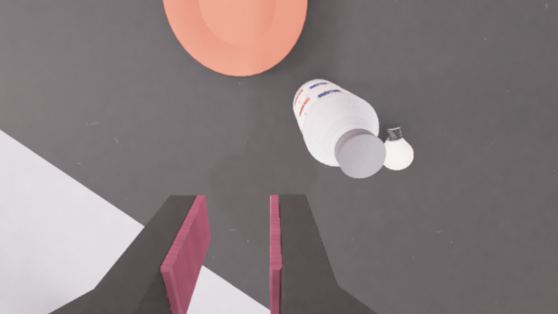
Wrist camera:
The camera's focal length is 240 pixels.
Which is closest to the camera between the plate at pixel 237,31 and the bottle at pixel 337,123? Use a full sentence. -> Of the two, the plate at pixel 237,31 and the bottle at pixel 337,123, the one nearest the camera is the bottle.
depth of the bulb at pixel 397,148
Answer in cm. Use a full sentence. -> From the viewpoint of this photo, the bulb at pixel 397,148 is 29.6 cm away.
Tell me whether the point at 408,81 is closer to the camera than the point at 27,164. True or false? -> true
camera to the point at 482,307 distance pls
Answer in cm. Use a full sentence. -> The camera is separated from the point at 482,307 by 46.9 cm.
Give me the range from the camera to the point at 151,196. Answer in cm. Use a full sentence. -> The range from the camera to the point at 151,196 is 34.8 cm.
